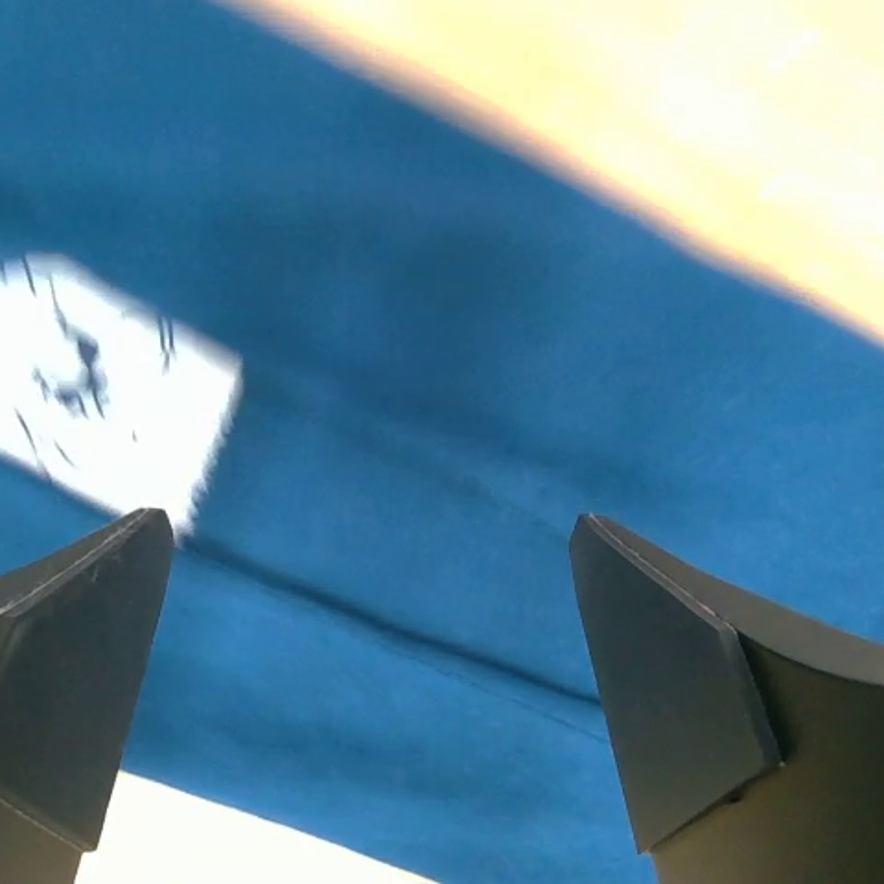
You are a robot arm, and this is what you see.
To center on the navy cloth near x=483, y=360, the arm must translate right.
The depth of the navy cloth is twenty-two centimetres.
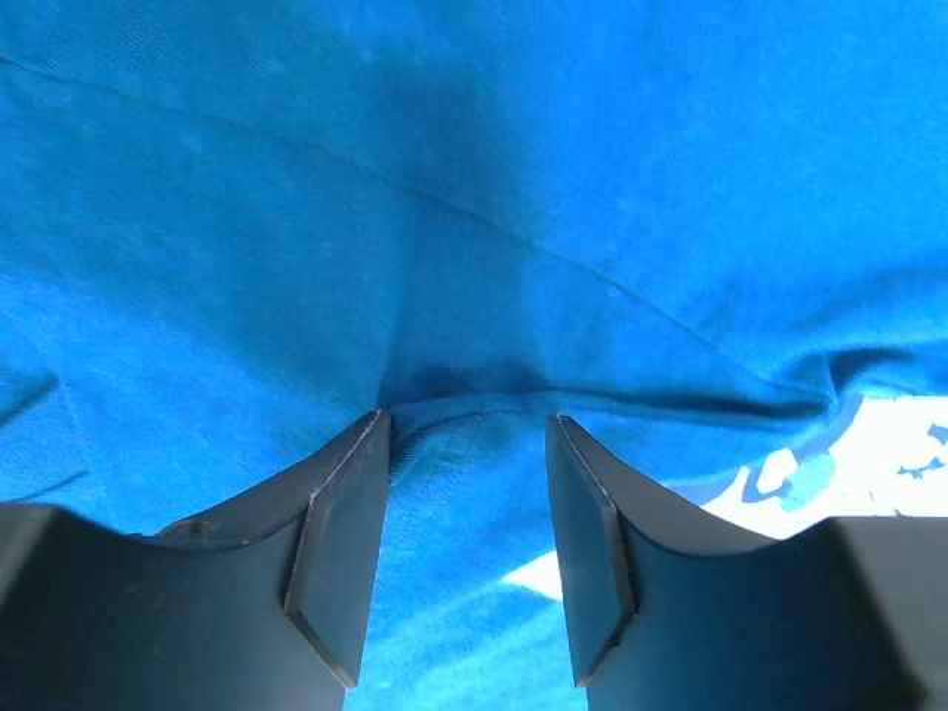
To center on the navy cloth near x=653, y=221, the arm must translate right.
The depth of the navy cloth is thirteen centimetres.
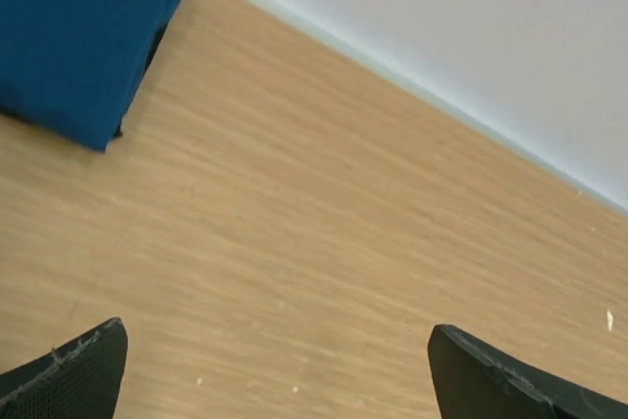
To center on the navy cloth near x=49, y=36, the arm must translate left.
The depth of the navy cloth near x=49, y=36 is thirty-five centimetres.
